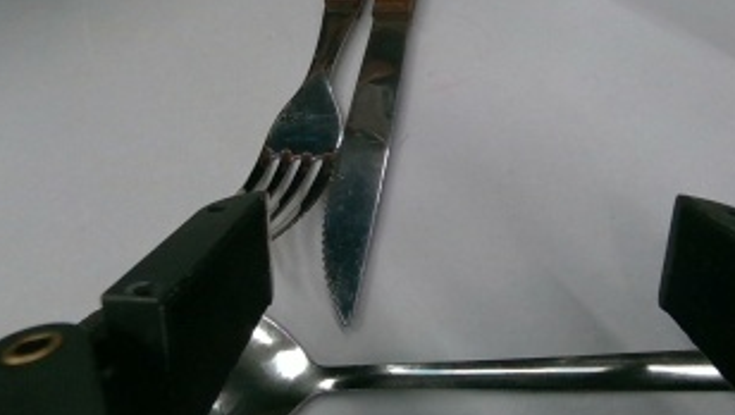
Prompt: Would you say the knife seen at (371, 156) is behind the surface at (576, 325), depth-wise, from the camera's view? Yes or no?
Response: Yes

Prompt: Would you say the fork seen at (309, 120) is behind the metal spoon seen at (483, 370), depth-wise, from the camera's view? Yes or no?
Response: Yes

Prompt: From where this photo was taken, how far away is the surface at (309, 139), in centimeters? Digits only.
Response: 15.5

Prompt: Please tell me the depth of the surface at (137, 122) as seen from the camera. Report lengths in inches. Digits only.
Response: 6.9

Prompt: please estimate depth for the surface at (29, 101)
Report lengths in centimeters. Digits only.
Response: 19.2

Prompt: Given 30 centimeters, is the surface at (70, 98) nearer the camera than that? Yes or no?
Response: Yes

